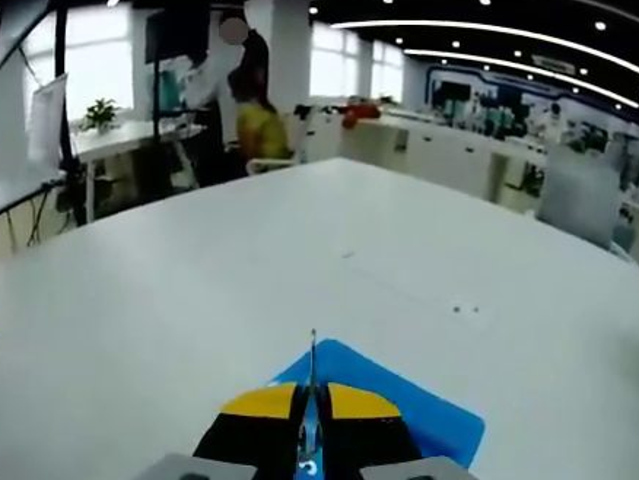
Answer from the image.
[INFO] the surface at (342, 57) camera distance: 5.087 m
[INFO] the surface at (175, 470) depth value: 0.048 m
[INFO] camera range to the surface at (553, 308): 0.394 m
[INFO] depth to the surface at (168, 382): 0.265 m
